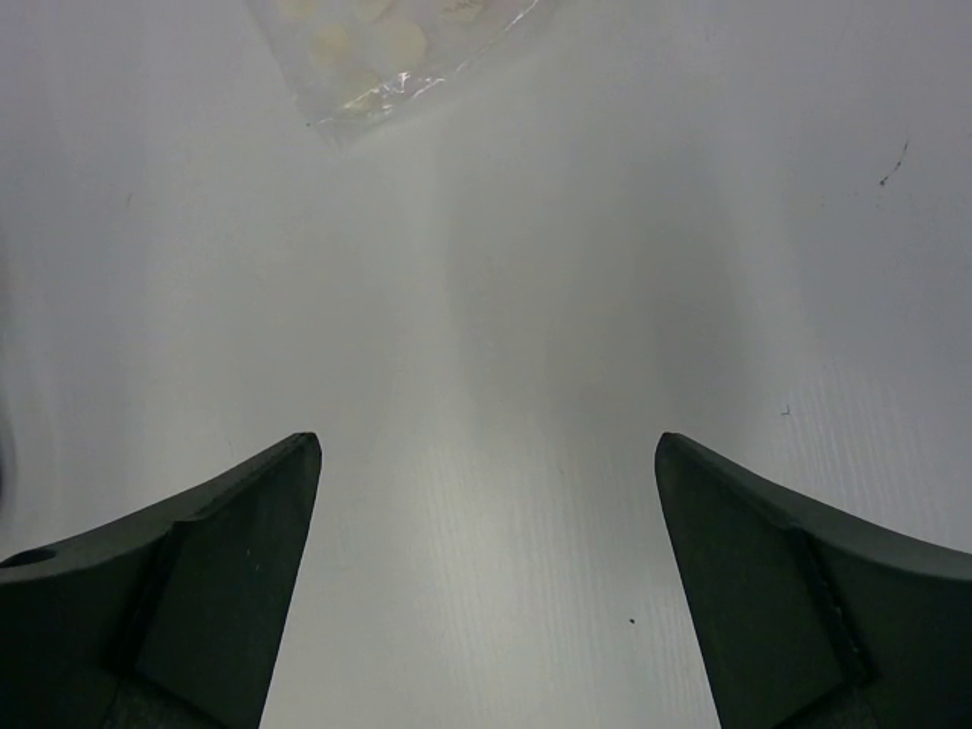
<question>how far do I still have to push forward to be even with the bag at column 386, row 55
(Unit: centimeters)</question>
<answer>29.5 centimeters.</answer>
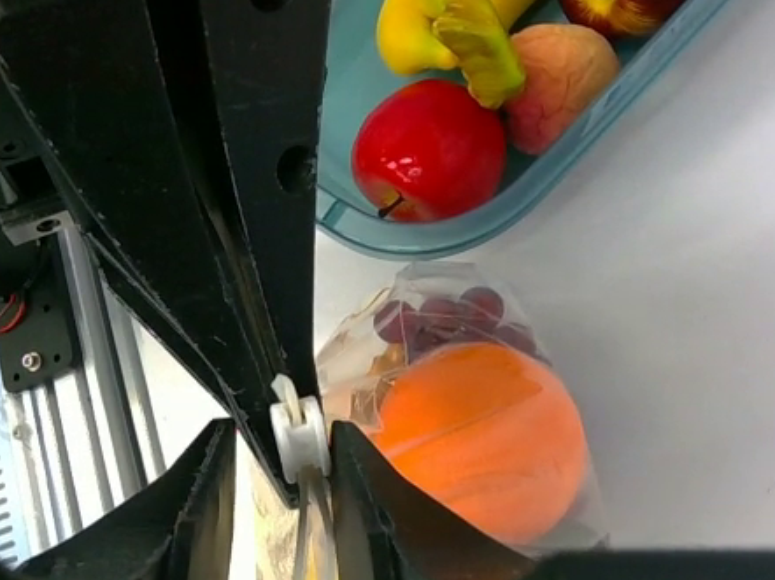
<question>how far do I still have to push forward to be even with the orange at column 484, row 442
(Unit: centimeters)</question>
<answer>4.7 centimeters.</answer>
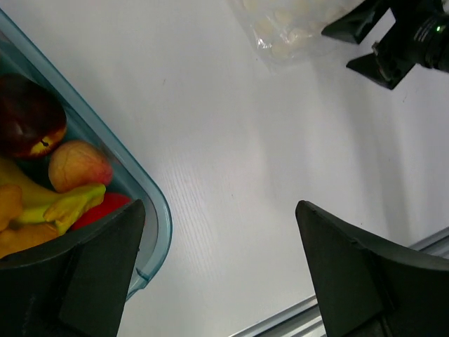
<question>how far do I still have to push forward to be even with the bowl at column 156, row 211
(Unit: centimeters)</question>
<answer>7.5 centimeters.</answer>
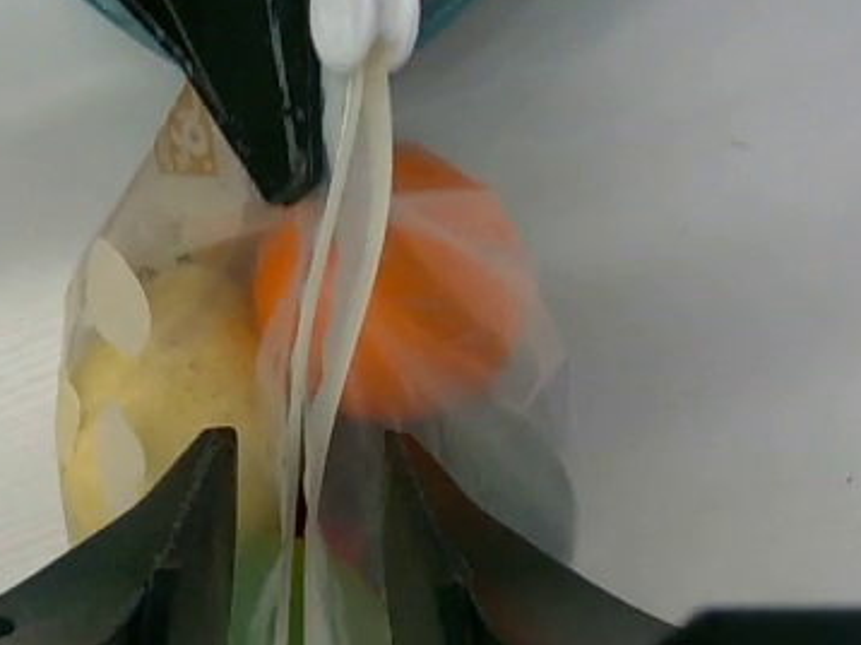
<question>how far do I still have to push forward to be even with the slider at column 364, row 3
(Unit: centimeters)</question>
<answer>3.3 centimeters.</answer>
